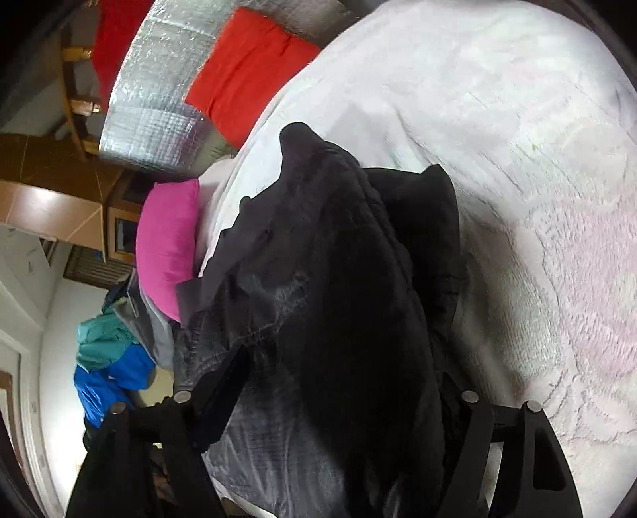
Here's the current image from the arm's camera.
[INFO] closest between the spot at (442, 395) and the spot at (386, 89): the spot at (442, 395)
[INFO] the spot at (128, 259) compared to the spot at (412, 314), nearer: the spot at (412, 314)
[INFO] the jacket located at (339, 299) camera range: 9 centimetres
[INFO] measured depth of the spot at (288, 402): 10 centimetres
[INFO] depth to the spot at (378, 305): 8 centimetres
